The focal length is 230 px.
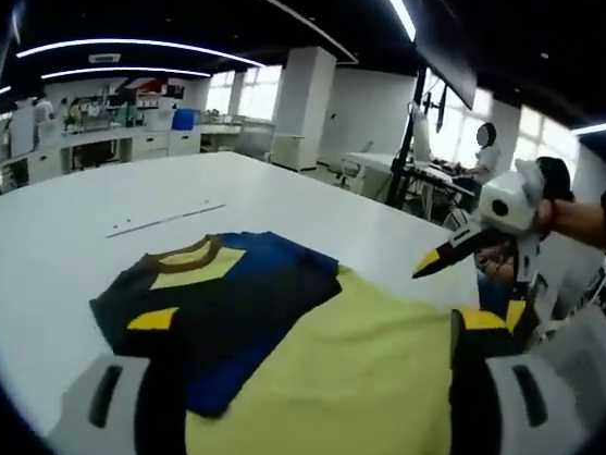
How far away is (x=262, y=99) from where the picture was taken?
17.398 feet

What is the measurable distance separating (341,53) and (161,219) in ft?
17.254

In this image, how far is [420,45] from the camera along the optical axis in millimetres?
481

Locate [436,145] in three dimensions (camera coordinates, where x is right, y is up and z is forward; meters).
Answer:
(2.695, 1.645, 3.863)

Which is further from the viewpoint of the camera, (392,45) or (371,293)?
(392,45)

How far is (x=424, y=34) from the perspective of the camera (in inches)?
18.78

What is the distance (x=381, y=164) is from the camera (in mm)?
2057

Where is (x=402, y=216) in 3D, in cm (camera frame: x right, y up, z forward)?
(31.0, 3.4, 67.4)

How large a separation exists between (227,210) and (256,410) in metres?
0.424

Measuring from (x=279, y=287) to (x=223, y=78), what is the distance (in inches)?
293.71

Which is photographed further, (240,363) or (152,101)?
(152,101)

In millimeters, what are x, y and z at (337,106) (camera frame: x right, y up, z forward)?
(799, 2861, 4853)

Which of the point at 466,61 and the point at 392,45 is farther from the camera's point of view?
the point at 392,45

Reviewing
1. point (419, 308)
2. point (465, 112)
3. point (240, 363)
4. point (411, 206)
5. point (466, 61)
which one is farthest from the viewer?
point (465, 112)

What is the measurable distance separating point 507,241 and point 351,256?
272mm

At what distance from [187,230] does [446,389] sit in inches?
18.45

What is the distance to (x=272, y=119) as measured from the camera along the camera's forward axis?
5.032m

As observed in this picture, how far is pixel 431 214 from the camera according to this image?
1977mm

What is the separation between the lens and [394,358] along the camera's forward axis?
21.4 cm

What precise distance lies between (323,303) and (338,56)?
5495mm

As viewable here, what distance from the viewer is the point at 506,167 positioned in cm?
314.3

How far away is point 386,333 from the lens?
249 mm

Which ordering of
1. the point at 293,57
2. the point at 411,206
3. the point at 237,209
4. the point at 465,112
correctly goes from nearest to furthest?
the point at 237,209
the point at 411,206
the point at 465,112
the point at 293,57
